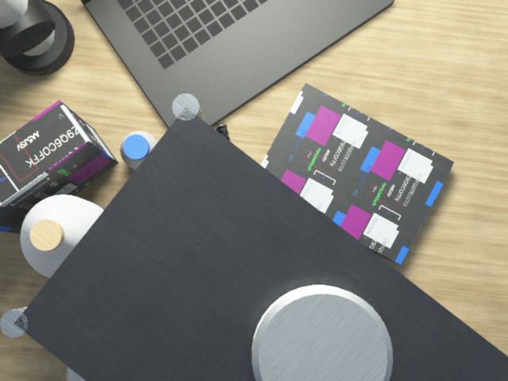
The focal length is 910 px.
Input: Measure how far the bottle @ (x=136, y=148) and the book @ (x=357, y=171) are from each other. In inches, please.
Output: ~11.0 inches
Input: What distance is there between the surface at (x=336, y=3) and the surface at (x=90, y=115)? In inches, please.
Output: ~13.8 inches
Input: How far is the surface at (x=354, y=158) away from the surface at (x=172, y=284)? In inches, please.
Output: ~23.9 inches
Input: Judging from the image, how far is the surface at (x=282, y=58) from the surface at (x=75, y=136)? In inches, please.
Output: ~13.1 inches
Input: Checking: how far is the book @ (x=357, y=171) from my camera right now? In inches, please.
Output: ~45.4 inches
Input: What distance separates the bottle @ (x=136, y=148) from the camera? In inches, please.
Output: ~42.7 inches
